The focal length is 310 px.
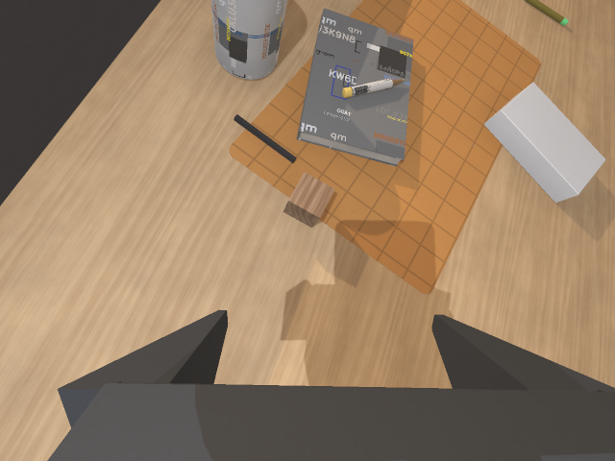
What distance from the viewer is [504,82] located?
468 millimetres

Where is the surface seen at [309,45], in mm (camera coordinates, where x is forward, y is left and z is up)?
(404, -3, 241)

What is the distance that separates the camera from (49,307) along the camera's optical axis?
26.7 centimetres

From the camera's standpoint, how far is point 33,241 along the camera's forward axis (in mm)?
277

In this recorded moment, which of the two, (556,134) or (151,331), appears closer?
(151,331)

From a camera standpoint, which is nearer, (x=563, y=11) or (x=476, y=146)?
(x=476, y=146)

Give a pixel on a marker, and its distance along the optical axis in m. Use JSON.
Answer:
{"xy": [370, 87], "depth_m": 0.371}

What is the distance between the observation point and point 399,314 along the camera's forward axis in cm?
33.6

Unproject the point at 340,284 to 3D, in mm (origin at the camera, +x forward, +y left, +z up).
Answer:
(330, -35, -58)

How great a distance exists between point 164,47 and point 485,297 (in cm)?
47.4

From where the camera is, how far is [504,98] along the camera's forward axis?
459 mm

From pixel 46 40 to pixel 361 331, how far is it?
69.6 cm

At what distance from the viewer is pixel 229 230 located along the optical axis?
0.319m

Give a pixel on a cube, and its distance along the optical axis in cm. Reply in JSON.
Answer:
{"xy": [308, 200], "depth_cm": 30.7}

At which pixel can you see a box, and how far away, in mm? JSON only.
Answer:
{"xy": [546, 143], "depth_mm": 408}

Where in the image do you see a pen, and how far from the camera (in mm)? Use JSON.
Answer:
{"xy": [548, 12], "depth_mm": 528}

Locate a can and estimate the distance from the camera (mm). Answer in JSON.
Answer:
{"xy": [248, 36], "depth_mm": 308}

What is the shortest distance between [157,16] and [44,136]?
42.6 centimetres

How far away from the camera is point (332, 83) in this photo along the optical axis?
0.373 m

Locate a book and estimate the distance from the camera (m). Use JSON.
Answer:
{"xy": [353, 65], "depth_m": 0.387}

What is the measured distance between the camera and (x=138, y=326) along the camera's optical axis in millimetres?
279

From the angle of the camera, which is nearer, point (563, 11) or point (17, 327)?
point (17, 327)

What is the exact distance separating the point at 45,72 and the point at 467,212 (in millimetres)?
738
